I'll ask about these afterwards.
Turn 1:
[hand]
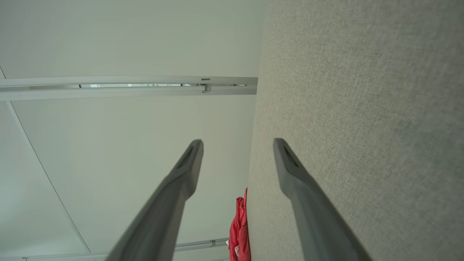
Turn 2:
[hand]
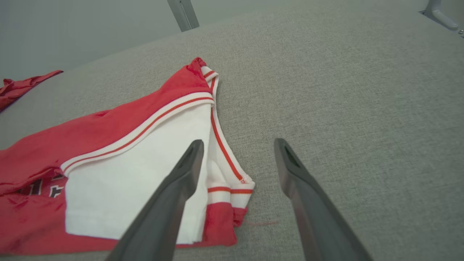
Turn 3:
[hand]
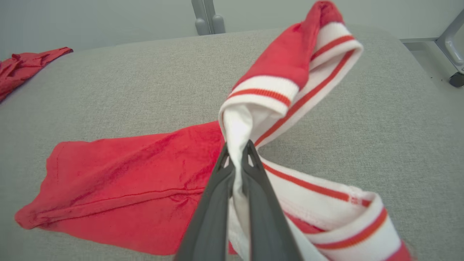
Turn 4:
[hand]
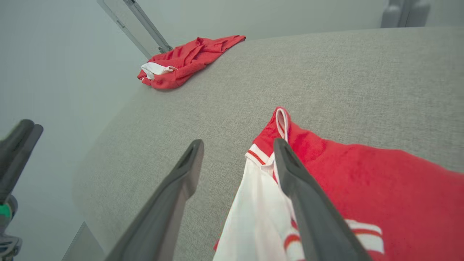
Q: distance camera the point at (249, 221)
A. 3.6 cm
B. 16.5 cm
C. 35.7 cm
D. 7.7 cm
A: B
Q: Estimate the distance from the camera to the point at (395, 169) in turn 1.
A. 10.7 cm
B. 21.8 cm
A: A
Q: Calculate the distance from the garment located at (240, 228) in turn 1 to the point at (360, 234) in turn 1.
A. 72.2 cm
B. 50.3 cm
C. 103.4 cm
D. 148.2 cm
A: B
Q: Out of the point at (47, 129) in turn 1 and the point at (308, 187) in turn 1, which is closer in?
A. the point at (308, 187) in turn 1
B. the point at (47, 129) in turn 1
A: A
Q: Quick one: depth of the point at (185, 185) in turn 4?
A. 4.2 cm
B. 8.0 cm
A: B
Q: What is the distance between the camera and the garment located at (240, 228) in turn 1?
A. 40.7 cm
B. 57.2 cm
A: B
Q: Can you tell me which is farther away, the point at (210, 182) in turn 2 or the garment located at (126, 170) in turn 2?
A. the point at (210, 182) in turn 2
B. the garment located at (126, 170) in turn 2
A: B
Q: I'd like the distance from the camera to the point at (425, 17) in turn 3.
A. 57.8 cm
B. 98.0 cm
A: A
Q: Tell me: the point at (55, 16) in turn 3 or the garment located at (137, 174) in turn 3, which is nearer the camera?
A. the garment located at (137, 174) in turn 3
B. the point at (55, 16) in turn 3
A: A
